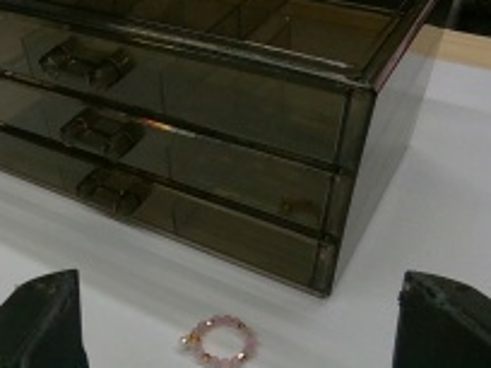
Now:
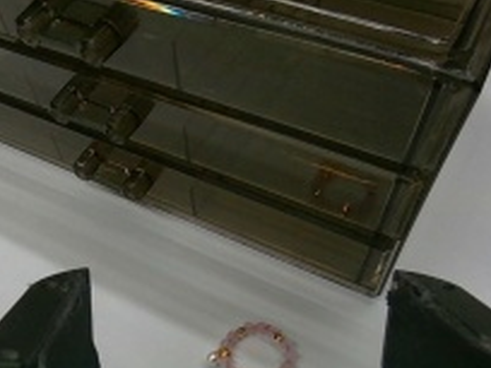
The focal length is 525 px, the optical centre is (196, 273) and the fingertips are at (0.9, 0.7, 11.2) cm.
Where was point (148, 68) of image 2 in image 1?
[140, 97]
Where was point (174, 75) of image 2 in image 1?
[160, 102]
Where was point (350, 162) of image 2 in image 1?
[294, 167]
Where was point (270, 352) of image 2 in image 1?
[234, 339]
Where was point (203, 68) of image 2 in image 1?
[182, 94]
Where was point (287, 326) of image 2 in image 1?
[249, 320]
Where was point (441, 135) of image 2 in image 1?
[357, 136]
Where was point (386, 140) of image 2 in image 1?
[319, 145]
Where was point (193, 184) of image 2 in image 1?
[174, 204]
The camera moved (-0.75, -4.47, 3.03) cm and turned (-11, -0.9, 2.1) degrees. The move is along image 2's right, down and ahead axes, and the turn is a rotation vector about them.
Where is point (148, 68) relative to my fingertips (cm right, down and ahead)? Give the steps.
In image 1: (140, 97)
Lens distortion: small
With the camera's turn undone = (140, 97) rotated by (11, 0.9, -2.1) degrees = (135, -22)
Shift in y = -22 − 68 = -90 px
Pixels from centre = -22 − 273 = -295 px
Depth = (focal length × move down − pixels from centre × move ahead) / shift = (525 × (-4.47) − (-295) × 3.03) / (-90) = (-2346.75 − (-893.85)) / (-90) = -1452.9 / (-90) = 16.1 cm
Right of the camera = (x − centre x) × depth / focal length = (148 − 196) × 16.1 / 525 = -1.5 cm
Down from the camera = (y − centre y) × depth / focal length = (68 − 273) × 16.1 / 525 = -6.3 cm
Offset = (right, down, depth) − fingertips = (-1.5, -6.3, 16.1) − (0.9, 0.7, 11.2) = (-2.4, -7.0, 4.9) cm
Between the fingers? no
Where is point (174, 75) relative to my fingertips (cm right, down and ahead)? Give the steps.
In image 1: (160, 102)
Lens distortion: small
With the camera's turn undone = (160, 102) rotated by (11, 0.9, -2.1) degrees = (157, -17)
Shift in y = -17 − 75 = -92 px
Pixels from centre = -17 − 273 = -290 px
Depth = (focal length × move down − pixels from centre × move ahead) / shift = (525 × (-4.47) − (-290) × 3.03) / (-92) = (-2346.75 − (-878.7)) / (-92) = -1468.05 / (-92) = 16.0 cm
Right of the camera = (x − centre x) × depth / focal length = (174 − 196) × 16.0 / 525 = -0.7 cm
Down from the camera = (y − centre y) × depth / focal length = (75 − 273) × 16.0 / 525 = -6.0 cm
Offset = (right, down, depth) − fingertips = (-0.7, -6.0, 16.0) − (0.9, 0.7, 11.2) = (-1.6, -6.7, 4.8) cm
Between the fingers? no
